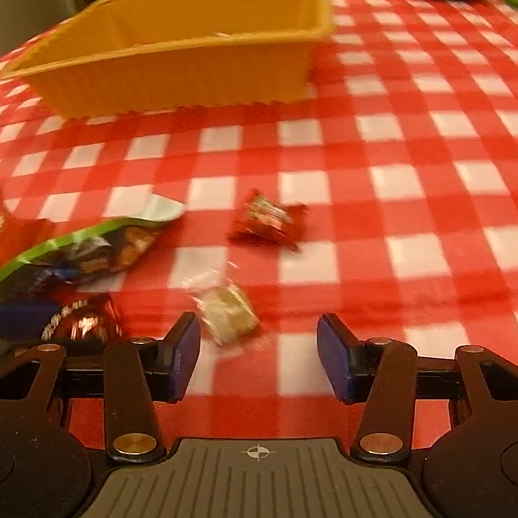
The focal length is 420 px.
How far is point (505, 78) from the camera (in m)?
0.303
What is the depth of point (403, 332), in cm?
17.0
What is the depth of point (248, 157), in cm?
27.1
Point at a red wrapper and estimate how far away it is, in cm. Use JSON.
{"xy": [259, 219], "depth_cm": 21.0}
